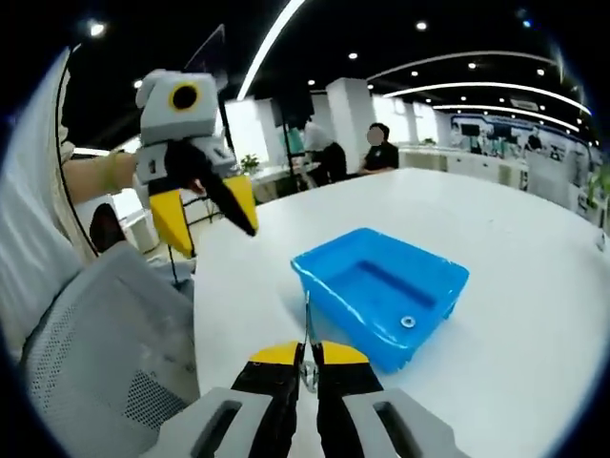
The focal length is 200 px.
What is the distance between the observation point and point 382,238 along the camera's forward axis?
0.824 ft

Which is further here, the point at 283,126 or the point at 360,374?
the point at 283,126

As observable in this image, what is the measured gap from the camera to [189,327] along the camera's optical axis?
241 mm

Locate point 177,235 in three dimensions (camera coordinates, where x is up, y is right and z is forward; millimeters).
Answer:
(6, -77, 102)

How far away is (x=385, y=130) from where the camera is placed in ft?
5.630

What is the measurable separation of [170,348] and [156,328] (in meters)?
0.032

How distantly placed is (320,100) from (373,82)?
1399mm

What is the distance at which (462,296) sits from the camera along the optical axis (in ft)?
0.619

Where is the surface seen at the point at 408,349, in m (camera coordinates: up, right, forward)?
(-0.069, 0.067, 0.110)

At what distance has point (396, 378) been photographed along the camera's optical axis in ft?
0.438

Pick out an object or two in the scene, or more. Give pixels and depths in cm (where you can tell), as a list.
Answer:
- washer (409, 322): 18.2 cm
- container (334, 277): 27.4 cm
- tweezers (310, 334)

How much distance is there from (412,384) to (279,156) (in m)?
4.533

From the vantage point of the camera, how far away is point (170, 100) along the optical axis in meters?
0.108

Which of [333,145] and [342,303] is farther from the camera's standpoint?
[333,145]

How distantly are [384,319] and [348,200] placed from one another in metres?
0.467

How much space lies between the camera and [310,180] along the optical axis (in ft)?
7.655

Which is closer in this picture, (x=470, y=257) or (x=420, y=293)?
(x=420, y=293)

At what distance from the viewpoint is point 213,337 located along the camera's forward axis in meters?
0.213
